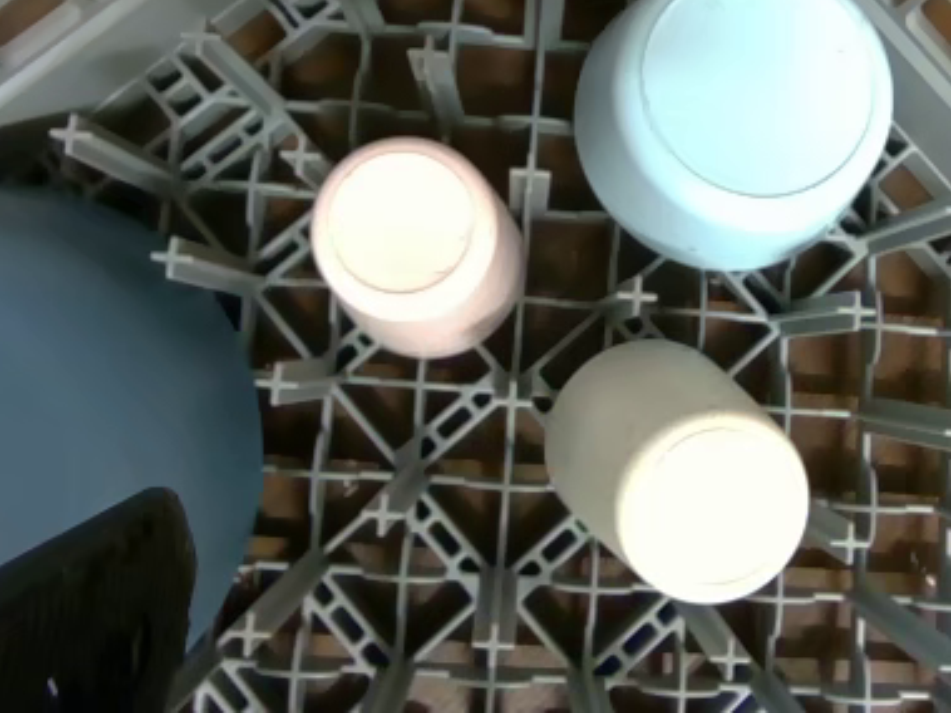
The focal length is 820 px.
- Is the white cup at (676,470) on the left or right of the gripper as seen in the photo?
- Right.
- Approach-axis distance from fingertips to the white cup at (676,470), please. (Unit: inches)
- 4.3 in.
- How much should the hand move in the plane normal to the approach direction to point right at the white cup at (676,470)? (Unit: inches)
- Right: 1.1 in, down: 3.0 in.
